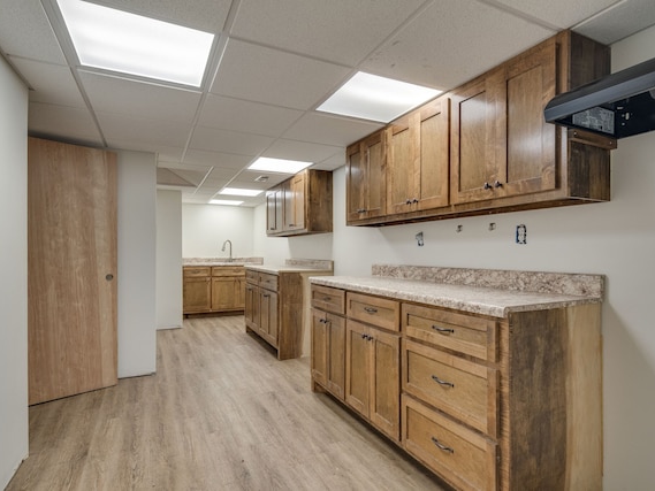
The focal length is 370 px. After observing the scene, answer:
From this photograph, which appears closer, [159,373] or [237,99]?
[237,99]

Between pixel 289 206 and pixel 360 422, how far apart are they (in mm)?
2923

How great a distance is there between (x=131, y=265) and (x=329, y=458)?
2.61 m

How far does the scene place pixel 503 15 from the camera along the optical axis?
1.52 metres

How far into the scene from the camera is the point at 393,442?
2.34m

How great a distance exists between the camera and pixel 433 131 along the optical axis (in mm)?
2356

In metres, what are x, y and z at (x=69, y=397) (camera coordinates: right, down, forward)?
(-2.16, 1.27, 3.15)

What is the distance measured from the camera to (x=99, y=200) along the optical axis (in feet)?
11.0

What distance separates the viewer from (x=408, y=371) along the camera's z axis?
2041 mm

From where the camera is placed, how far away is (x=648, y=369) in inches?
61.1

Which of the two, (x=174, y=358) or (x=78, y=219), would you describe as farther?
(x=174, y=358)

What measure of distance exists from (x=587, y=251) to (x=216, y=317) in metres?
6.05

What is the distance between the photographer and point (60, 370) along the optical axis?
10.2 ft

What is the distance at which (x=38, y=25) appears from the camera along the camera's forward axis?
162 centimetres

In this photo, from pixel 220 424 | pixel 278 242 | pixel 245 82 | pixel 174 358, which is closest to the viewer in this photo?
pixel 245 82

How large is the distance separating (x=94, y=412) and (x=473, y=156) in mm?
3235

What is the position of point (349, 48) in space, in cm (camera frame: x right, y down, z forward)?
(11, -95, 179)

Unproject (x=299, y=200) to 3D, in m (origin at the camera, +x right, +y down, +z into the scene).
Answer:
(-0.33, -0.55, 4.53)

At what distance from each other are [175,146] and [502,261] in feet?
9.55

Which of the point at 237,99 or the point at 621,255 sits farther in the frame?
the point at 237,99

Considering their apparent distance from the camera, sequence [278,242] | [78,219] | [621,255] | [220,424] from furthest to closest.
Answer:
[278,242] → [78,219] → [220,424] → [621,255]

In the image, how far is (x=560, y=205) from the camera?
6.04 feet

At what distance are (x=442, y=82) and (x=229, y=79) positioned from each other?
1208 millimetres
